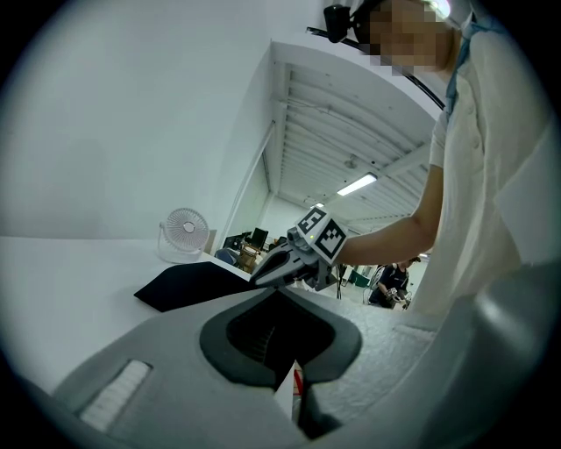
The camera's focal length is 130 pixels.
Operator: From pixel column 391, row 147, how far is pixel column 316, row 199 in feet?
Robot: 11.2 ft
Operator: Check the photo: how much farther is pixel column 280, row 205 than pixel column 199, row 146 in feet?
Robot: 13.1 ft
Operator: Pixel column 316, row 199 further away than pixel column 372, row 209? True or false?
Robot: true
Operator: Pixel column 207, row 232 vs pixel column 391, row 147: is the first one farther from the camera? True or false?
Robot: false
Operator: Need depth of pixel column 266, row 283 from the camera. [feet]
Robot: 0.7 ft
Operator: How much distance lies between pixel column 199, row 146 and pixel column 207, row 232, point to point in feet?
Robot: 2.0 ft
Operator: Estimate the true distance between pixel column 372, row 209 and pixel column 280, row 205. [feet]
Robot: 10.0 ft
